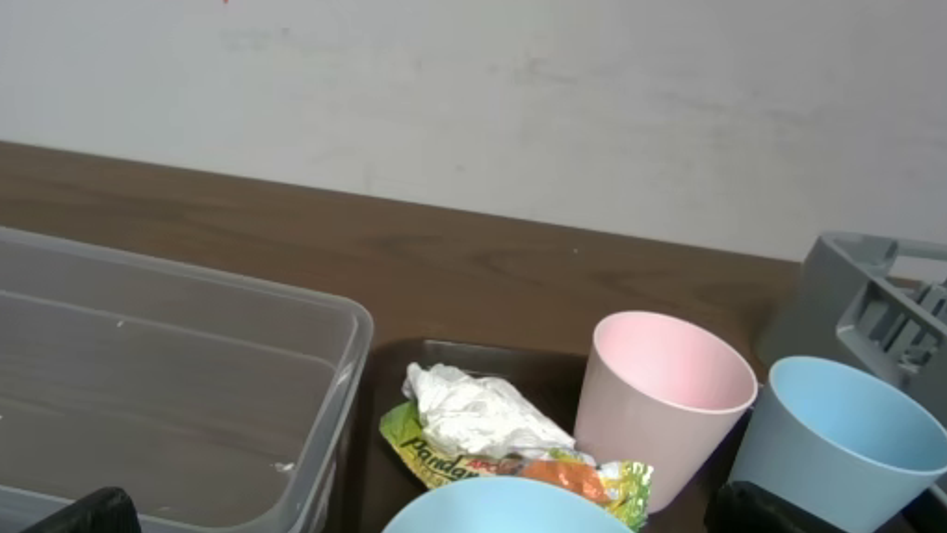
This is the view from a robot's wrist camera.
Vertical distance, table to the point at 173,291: 9 centimeters.
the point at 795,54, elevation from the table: 19 centimeters.
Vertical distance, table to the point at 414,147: 6 centimeters.
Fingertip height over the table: 17 centimeters.
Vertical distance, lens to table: 25 centimeters.
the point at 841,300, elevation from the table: 8 centimeters.
